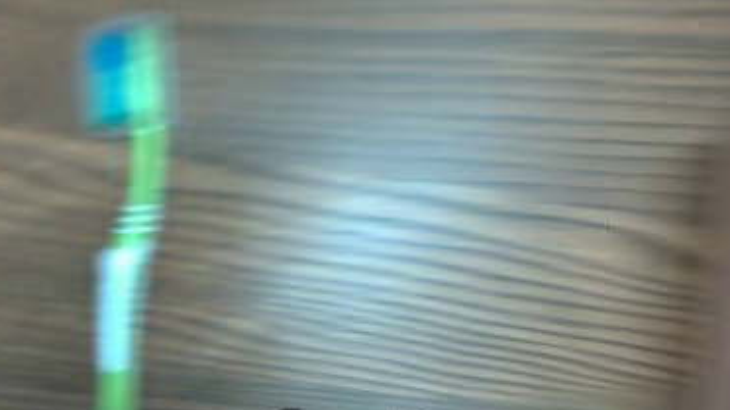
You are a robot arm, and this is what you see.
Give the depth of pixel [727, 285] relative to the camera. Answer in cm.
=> 23.3
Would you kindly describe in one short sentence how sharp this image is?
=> The image is quite blurry, with objects looking smeared.
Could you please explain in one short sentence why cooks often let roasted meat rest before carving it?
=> Resting helps the meat hold on to its juices when it is cut.
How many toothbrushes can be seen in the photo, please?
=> Just one
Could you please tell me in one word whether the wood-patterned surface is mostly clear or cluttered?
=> Clear
